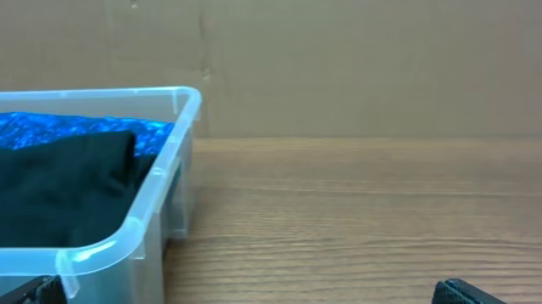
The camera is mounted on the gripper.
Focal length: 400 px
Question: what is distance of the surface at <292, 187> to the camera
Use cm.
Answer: 49.9 centimetres

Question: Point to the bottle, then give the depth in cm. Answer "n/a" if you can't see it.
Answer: n/a

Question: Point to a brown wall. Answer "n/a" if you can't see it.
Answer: <373, 35>

